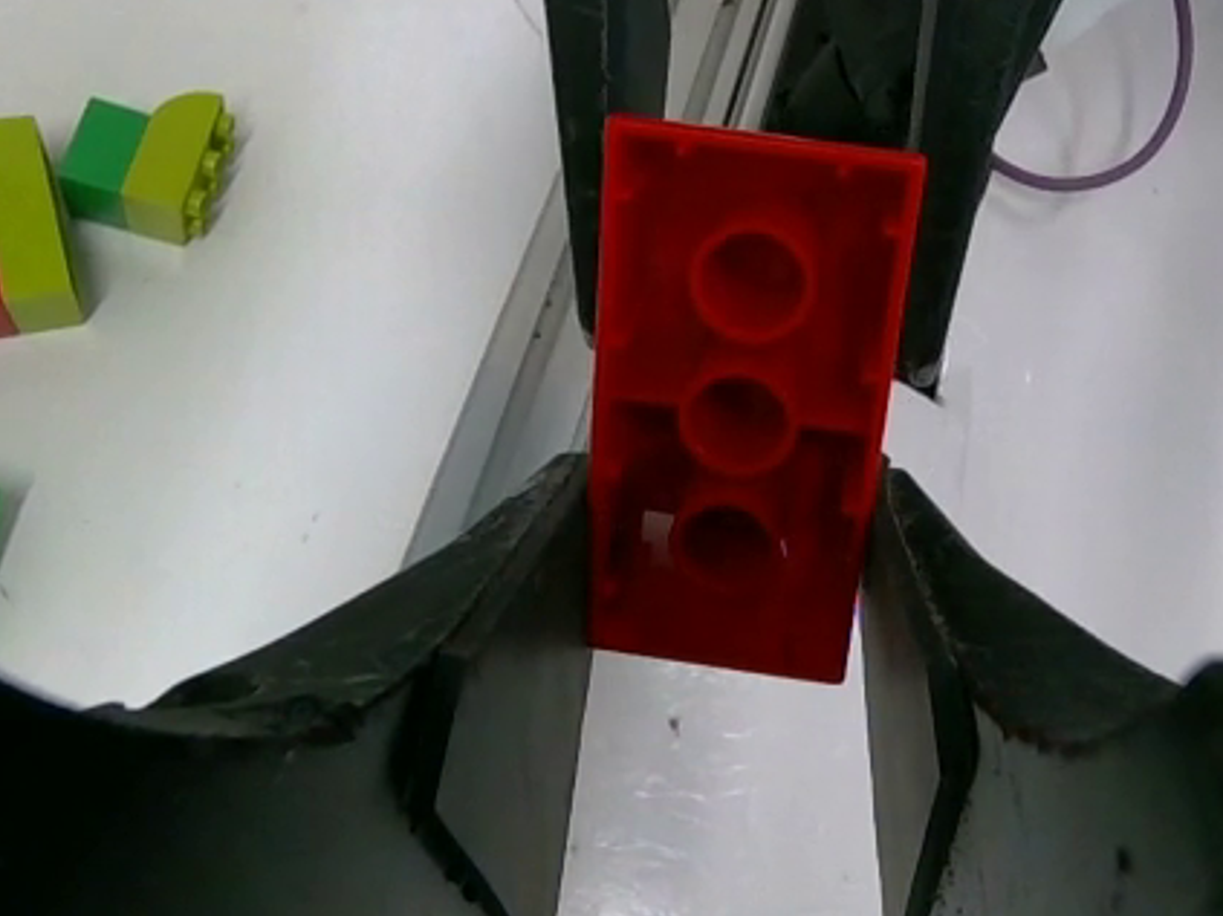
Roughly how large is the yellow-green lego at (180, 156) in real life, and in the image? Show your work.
True span ≈ 5.2 cm
Endpoints: (155, 235), (202, 92)
Span in the image = √((202 − 155)² + (235 − 92)²) = 151 px
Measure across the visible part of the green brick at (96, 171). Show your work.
True span ≈ 3.9 cm
Endpoints: (87, 216), (112, 104)
Span in the image = √((112 − 87)² + (216 − 104)²) = 115 px
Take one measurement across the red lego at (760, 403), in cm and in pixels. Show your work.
True span ≈ 3.2 cm
Endpoints: (597, 383), (884, 419)
Span in the image = √((884 − 597)² + (419 − 383)²) = 289 px
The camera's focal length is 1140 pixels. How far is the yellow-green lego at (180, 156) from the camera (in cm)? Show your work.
Depth = focal length × true span ÷ span in the image = 1140 × 5.2 ÷ 151 = 39.3 cm
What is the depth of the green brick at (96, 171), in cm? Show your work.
Depth = focal length × true span ÷ span in the image = 1140 × 3.9 ÷ 115 = 38.7 cm
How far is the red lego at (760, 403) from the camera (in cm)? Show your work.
Depth = focal length × true span ÷ span in the image = 1140 × 3.2 ÷ 289 = 12.6 cm
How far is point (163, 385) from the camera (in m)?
0.387
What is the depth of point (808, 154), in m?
0.117
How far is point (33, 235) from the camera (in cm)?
35.6
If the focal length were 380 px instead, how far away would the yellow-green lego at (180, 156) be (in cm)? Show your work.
Depth = focal length × true span ÷ span in the image = 380 × 5.2 ÷ 151 = 13.1 cm
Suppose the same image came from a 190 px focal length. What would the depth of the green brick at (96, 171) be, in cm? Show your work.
Depth = focal length × true span ÷ span in the image = 190 × 3.9 ÷ 115 = 6.4 cm
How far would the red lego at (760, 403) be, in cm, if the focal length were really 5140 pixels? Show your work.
Depth = focal length × true span ÷ span in the image = 5140 × 3.2 ÷ 289 = 56.9 cm
